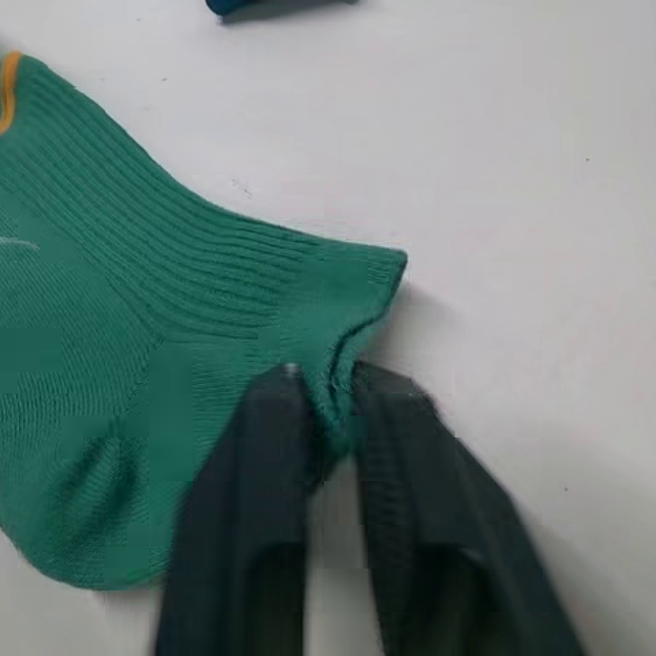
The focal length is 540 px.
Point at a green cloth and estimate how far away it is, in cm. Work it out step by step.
Location: (118, 306)
Edges: (2, 529), (182, 187)
Apparent span = √((182 − 2)² + (529 − 187)²) = 386 px
Physical span ≈ 10.0 cm
Distance from the camera = focal length × physical span ÷ apparent span = 540 × 10.0 ÷ 386 = 14.0 cm
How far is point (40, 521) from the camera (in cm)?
10.7
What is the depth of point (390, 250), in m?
0.116
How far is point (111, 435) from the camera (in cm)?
11.7
